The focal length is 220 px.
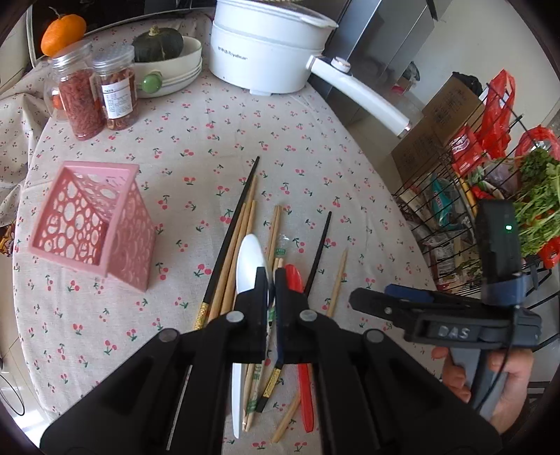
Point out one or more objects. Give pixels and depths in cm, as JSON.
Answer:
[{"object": "pink perforated holder", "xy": [93, 228], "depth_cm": 15.9}, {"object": "white plastic spoon", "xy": [249, 261], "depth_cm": 15.4}]

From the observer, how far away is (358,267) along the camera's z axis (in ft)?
0.816

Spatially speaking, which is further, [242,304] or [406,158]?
[406,158]

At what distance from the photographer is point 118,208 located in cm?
10.5

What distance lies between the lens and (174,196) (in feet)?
0.742

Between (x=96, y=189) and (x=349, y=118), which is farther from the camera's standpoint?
(x=349, y=118)

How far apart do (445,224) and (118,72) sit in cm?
57.4

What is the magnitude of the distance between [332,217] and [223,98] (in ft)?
0.886

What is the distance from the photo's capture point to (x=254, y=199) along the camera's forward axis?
0.833 feet

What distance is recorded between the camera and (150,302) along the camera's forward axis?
16.9 cm

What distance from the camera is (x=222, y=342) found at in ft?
0.199

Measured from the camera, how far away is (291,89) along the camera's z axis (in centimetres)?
36.2

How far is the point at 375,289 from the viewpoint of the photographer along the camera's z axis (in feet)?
0.786

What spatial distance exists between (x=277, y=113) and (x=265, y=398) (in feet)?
1.321

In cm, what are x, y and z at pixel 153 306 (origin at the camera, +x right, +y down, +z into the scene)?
(-11.0, 8.1, 16.9)

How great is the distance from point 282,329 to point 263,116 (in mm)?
335

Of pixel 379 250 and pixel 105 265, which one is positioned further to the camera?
pixel 379 250

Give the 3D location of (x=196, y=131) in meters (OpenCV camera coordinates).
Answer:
(-0.105, -0.126, 0.276)
